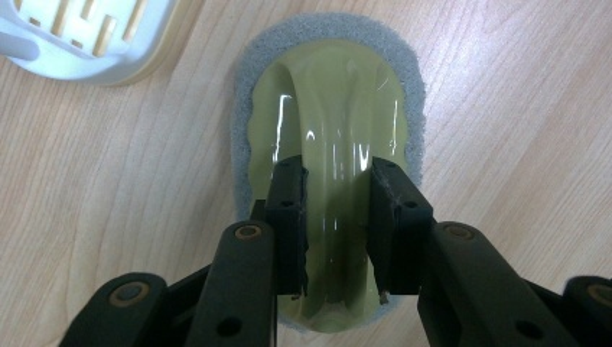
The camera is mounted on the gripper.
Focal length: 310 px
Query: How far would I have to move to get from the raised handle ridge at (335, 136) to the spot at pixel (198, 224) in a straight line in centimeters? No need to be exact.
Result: 10 cm
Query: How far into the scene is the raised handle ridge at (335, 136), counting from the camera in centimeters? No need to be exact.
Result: 10 cm
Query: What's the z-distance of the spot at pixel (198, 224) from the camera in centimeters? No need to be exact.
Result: 16 cm
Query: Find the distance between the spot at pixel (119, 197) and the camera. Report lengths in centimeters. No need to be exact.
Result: 16 cm
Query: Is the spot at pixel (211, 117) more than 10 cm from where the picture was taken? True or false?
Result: true
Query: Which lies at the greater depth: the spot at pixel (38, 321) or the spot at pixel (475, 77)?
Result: the spot at pixel (38, 321)
